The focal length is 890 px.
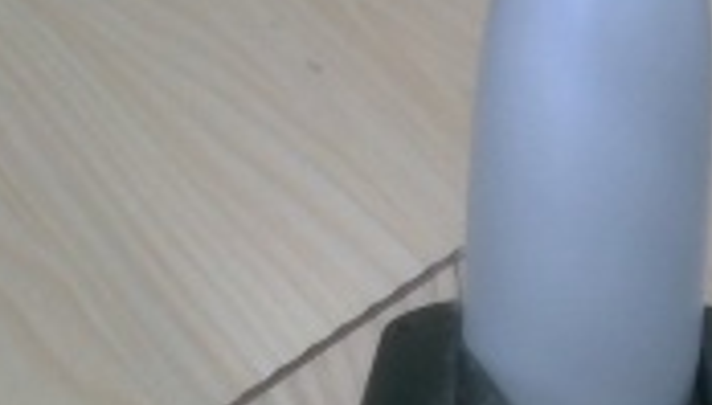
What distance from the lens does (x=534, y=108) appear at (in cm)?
8.1

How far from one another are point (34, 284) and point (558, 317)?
266 mm

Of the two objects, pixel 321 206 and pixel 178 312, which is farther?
pixel 321 206

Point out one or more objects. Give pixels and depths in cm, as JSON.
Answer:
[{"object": "toothbrush", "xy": [587, 235], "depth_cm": 8.0}]

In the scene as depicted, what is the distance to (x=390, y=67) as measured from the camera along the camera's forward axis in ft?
1.212

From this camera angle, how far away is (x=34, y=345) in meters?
0.298

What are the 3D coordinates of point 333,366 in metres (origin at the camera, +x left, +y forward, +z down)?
(0.007, 0.279, 0.051)

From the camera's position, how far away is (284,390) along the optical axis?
27.5 centimetres

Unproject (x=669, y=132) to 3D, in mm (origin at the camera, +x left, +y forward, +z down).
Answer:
(-29, 79, -6)

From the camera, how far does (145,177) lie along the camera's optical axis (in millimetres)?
343

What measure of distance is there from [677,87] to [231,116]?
0.292m

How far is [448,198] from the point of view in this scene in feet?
1.048

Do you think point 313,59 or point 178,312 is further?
point 313,59

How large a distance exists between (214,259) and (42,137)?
0.321 ft

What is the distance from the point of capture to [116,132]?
1.187 ft

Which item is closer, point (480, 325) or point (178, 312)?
point (480, 325)

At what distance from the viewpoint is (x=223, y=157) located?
0.346 meters

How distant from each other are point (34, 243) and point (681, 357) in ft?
0.928
